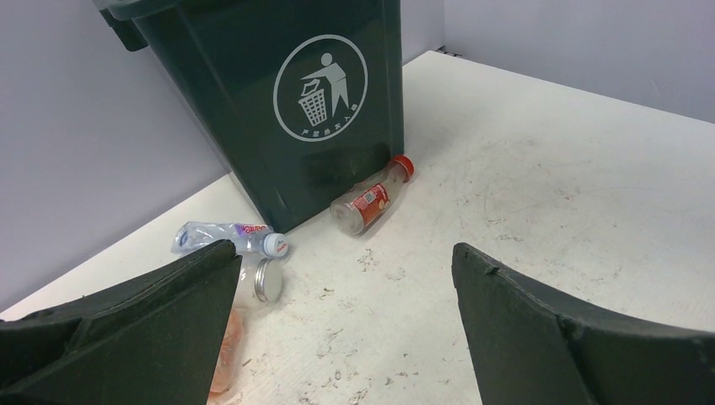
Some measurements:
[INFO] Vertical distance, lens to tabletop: 40 cm
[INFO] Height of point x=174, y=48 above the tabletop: 30 cm
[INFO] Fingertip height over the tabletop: 28 cm
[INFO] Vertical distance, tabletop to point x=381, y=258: 0 cm
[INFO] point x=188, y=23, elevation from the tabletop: 31 cm
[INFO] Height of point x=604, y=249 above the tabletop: 0 cm
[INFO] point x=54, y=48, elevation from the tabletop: 29 cm
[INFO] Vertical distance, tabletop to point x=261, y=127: 19 cm
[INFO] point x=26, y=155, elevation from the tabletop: 19 cm
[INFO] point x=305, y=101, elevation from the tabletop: 19 cm
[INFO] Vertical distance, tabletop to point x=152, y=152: 11 cm
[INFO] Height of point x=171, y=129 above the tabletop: 12 cm
